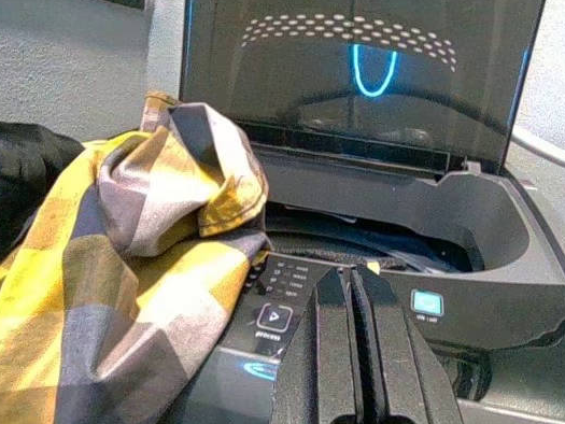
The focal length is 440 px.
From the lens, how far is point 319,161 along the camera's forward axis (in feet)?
1.72

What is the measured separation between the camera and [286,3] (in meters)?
0.55

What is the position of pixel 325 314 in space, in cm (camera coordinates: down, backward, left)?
(2.0, -8.3, -0.8)

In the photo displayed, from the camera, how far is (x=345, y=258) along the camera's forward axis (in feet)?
1.55

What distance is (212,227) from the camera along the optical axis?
0.735ft

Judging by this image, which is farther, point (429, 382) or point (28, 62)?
point (28, 62)

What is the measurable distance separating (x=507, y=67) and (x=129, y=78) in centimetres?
61.6

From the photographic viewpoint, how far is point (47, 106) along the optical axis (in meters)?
0.62

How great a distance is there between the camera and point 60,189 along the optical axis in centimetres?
19.2

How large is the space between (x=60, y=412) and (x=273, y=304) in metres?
0.11

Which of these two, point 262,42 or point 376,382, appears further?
point 262,42

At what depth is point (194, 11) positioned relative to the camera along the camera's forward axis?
57.8 centimetres

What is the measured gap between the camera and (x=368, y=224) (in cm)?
54.4

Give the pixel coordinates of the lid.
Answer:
(357, 55)

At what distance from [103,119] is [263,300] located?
618mm

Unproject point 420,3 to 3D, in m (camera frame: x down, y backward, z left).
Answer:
(-0.240, -0.498, -0.159)

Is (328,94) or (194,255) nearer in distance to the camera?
(194,255)

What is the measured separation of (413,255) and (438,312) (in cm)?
24.2
